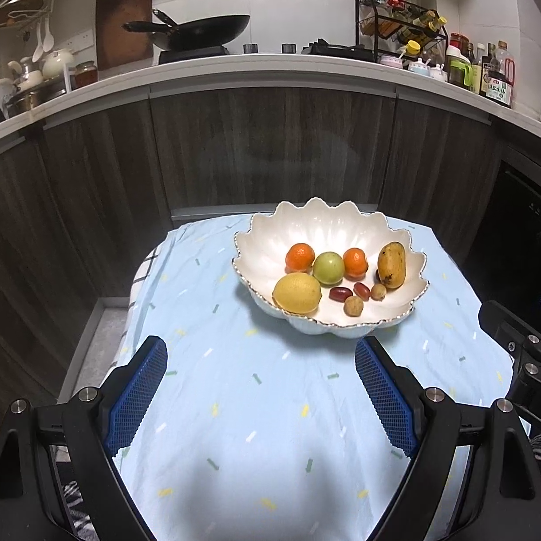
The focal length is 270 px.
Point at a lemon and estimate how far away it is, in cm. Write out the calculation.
Position in the image: (297, 291)
Opposite edges: (276, 283), (319, 302)
Span in pixels = sqrt((319 - 276)**2 + (302 - 283)**2) = 47 px
Physical span ~ 5.8 cm
Depth = focal length * physical span / span in pixels = 270 * 5.8 / 47 = 33.3 cm
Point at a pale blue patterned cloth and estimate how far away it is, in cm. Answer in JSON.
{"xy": [260, 437], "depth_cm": 23.8}
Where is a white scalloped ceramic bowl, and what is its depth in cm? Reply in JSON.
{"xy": [336, 229], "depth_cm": 47.1}
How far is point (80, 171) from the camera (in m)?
0.600
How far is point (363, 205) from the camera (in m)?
0.708
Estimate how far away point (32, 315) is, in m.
0.539
